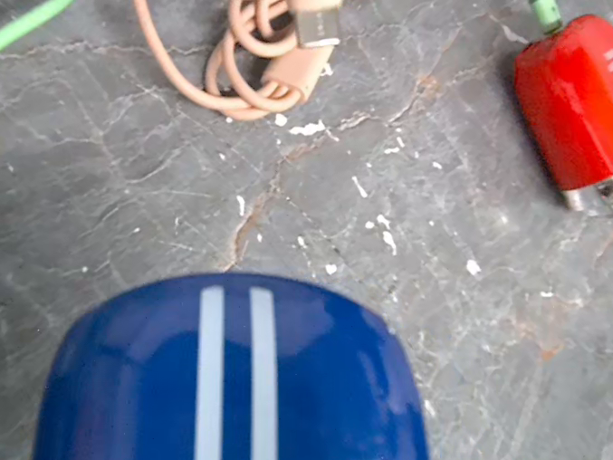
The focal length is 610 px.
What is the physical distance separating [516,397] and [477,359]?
0.84 inches

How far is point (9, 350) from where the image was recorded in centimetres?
13.1

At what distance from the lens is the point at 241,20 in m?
0.16

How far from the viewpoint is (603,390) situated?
0.848ft

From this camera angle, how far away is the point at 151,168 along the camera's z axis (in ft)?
0.52

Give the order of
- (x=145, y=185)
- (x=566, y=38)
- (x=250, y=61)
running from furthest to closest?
1. (x=566, y=38)
2. (x=250, y=61)
3. (x=145, y=185)

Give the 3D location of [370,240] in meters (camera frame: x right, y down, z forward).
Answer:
(0.019, 0.002, 0.200)

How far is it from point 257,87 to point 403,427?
12.0cm

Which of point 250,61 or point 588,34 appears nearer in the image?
point 250,61

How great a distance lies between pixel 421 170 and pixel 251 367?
15.3 cm

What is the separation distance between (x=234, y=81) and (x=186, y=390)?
0.369 feet

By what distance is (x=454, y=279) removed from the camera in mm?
220

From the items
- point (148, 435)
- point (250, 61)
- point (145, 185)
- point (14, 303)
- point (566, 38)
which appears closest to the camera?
point (148, 435)

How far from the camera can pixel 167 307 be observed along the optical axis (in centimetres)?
8.0

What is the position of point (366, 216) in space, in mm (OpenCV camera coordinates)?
(18, -5, 201)

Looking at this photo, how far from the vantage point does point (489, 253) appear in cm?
23.3

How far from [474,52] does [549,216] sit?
69 millimetres

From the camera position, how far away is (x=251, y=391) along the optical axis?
7.7cm

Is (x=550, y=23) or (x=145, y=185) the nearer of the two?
(x=145, y=185)

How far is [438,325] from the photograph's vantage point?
0.694ft

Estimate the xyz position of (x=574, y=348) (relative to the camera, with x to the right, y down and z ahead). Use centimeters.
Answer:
(10.0, 4.1, 25.3)

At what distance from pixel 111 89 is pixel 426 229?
116mm

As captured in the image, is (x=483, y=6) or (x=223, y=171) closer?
(x=223, y=171)
